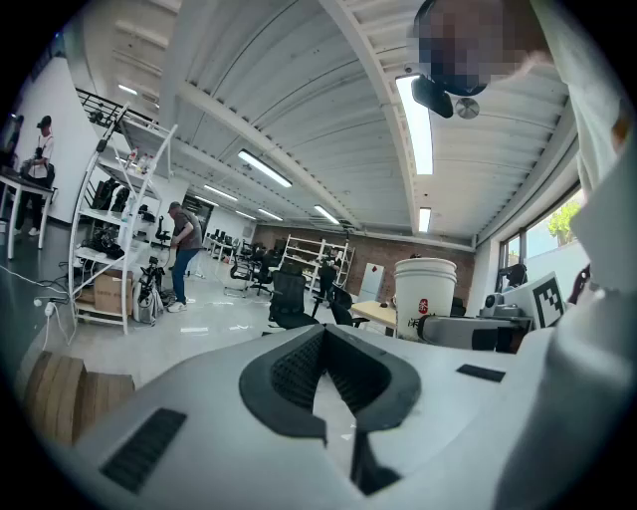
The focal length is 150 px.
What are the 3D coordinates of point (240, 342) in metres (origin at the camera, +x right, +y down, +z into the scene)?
(-0.869, 0.964, 1.434)

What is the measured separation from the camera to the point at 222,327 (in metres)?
1.543

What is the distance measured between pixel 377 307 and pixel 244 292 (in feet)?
7.946

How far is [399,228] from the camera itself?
3789 mm

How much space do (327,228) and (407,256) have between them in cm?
243.0

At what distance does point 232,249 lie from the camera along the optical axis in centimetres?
422.0

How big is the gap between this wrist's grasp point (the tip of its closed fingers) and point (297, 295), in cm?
184.4

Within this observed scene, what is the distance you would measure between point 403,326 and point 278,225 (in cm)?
540.2

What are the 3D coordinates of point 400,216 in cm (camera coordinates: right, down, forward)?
(186.5, -88.8, 312.9)

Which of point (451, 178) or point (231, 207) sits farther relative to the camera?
point (231, 207)

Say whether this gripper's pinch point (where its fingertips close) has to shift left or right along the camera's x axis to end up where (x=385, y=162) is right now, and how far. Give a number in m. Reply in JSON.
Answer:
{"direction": "right", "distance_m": 0.917}

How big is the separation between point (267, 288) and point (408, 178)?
3213 millimetres

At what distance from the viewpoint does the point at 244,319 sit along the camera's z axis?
74.59 inches

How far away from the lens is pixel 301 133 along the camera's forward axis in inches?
64.91

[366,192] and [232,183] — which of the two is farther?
[232,183]

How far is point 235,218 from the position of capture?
4609 millimetres

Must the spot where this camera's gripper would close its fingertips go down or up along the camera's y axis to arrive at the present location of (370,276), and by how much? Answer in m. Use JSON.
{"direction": "down", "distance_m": 0.524}

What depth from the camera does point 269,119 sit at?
145.4cm

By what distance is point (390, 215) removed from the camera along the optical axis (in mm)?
3228

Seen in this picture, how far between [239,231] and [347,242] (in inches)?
141.40

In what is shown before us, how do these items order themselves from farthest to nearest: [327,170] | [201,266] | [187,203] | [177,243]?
1. [187,203]
2. [201,266]
3. [327,170]
4. [177,243]

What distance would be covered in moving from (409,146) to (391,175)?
2.197 ft

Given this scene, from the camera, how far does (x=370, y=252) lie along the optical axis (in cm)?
427.6

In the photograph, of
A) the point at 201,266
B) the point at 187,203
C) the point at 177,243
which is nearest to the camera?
the point at 177,243

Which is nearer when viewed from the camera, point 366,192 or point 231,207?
point 366,192

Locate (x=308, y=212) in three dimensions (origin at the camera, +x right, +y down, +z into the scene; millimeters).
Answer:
(-317, -1293, 4421)

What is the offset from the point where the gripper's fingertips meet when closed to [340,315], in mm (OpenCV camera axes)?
(173, 433, 1062)
